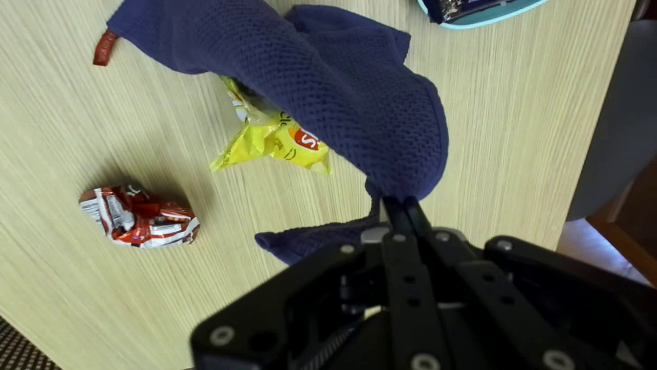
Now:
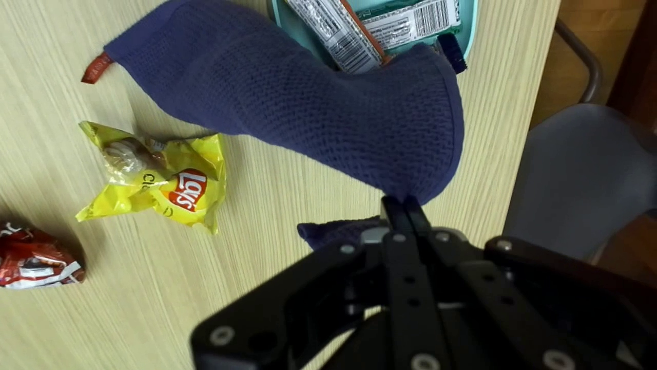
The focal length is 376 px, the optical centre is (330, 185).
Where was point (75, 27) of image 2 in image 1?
out of view
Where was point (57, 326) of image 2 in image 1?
[162, 290]
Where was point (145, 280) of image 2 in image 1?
[248, 235]
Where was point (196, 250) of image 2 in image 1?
[299, 198]
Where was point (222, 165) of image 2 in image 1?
hidden
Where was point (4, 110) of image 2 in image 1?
[121, 67]
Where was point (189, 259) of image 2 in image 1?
[292, 208]
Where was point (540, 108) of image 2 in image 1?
hidden
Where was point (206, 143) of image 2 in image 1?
hidden
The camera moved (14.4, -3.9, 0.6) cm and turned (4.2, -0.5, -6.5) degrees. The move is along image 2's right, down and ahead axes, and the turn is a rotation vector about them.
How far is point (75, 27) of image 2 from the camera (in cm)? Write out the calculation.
Same point in image 1: out of view, so can't triangulate
Estimated depth ~ 36.0 cm
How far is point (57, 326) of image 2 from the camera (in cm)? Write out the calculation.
Same point in image 1: (162, 290)
Lens distortion: small
Without the rotation = (162, 290) rotated by (-4.2, 0.5, 6.5) degrees = (150, 300)
Parallax in x = 150 - 57 = 93 px
Pixels from centre = 150 - 330 = -180 px
Depth = (focal length * move right - pixels from centre * move ahead) / parallax = (376 * 14.4 - (-180) * 0.6) / 93 = (5414.4 - (-108)) / 93 = 5522.4 / 93 = 59.4 cm
